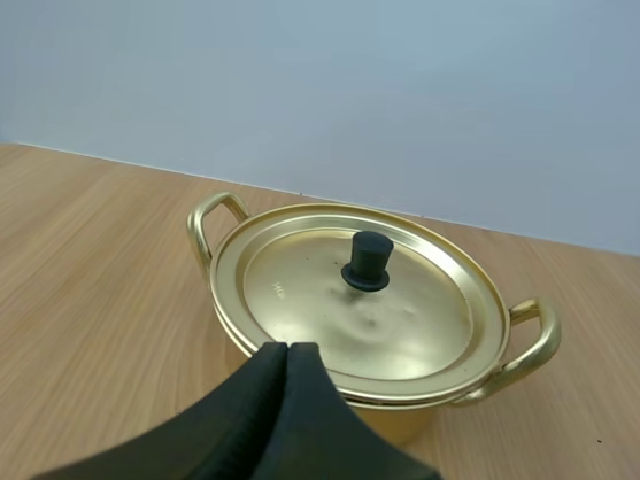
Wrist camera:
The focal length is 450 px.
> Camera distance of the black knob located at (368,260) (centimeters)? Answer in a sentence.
From the viewpoint of this photo, the black knob located at (368,260) is 23.4 centimetres away.
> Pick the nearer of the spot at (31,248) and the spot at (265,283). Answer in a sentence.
The spot at (31,248) and the spot at (265,283) differ in depth, and the closer of them is the spot at (265,283).
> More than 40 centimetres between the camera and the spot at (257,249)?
nope
